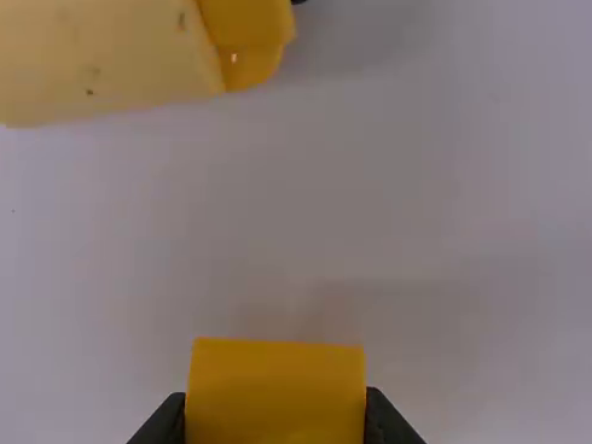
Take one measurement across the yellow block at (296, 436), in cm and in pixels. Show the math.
Physical size ~ 3.0 cm
Opposite edges: (186, 431), (362, 439)
Size in pixels = sqrt((362 - 186)**2 + (439 - 431)**2) = 176 px
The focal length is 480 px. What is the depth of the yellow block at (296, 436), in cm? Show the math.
Distance = focal length * physical size / size in pixels = 480 * 3.0 / 176 = 8.2 cm
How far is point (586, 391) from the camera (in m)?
0.116
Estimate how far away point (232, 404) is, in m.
0.082
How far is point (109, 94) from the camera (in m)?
0.064
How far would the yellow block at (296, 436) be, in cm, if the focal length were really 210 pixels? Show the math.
Distance = focal length * physical size / size in pixels = 210 * 3.0 / 176 = 3.6 cm
